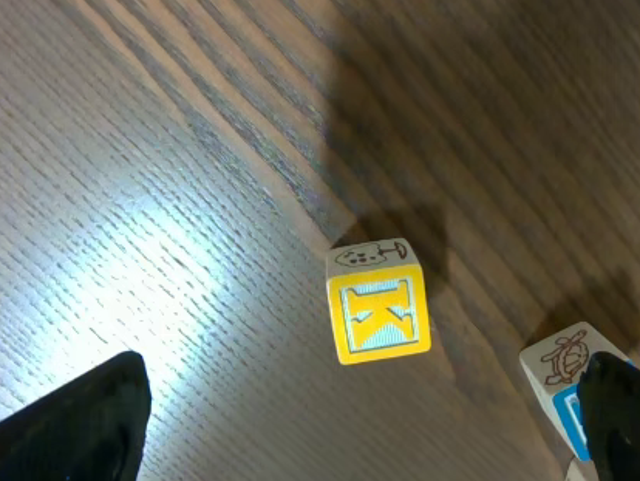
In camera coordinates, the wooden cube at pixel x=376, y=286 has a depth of 6.1 inches.
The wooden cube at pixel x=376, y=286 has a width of 1.1 inches.
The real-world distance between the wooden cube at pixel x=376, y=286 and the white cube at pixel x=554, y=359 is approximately 3.1 inches.
